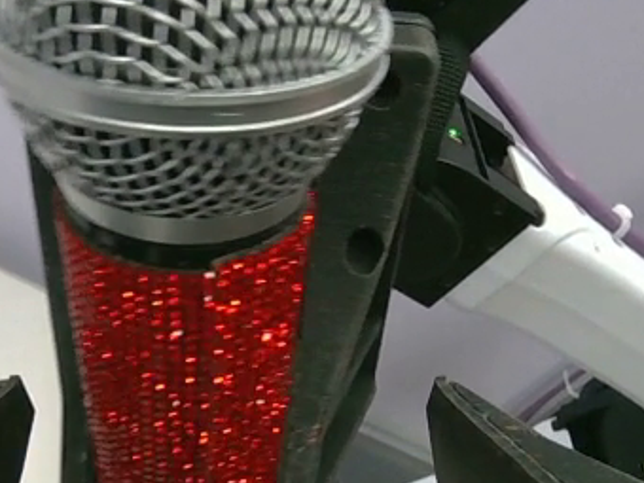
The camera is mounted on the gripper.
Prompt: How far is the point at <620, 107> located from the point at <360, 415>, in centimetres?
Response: 49.3 cm

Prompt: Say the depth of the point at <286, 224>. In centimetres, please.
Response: 10.2 cm

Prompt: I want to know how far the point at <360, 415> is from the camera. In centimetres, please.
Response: 20.2 cm

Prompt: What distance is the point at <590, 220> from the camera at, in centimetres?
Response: 31.6 cm

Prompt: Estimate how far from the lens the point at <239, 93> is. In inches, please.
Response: 3.1 in

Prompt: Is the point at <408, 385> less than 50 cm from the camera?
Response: No

